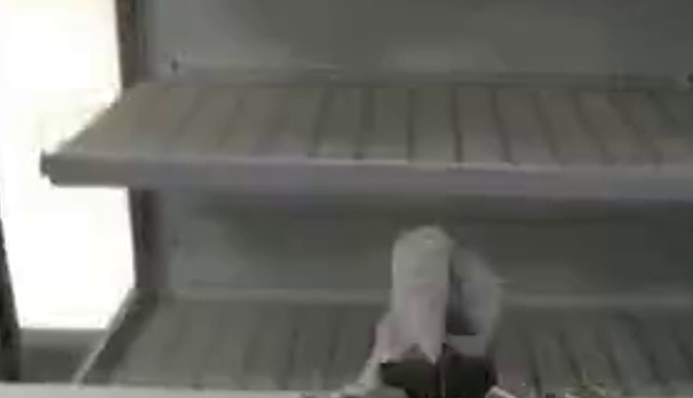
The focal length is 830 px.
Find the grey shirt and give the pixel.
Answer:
(431,296)

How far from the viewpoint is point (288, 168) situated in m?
0.938

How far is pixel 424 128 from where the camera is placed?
40.88 inches

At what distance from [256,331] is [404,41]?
50.4cm

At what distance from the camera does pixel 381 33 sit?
126.4 cm

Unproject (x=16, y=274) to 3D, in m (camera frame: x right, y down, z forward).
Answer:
(-0.661, 0.151, 1.725)

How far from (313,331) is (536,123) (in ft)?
1.614

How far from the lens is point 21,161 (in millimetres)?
1635

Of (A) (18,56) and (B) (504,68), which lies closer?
(B) (504,68)

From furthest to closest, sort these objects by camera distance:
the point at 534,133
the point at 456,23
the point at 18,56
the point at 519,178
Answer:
the point at 18,56 → the point at 456,23 → the point at 534,133 → the point at 519,178

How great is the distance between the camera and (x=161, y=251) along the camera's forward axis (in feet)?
4.571

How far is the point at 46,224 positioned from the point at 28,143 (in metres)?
0.164

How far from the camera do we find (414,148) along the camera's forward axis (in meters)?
0.971

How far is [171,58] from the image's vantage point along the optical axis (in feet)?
4.295

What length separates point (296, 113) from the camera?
110.2cm

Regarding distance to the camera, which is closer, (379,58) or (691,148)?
(691,148)

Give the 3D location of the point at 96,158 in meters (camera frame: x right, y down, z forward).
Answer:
(-0.281, -0.045, 0.965)

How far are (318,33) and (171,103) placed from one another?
25.9 centimetres
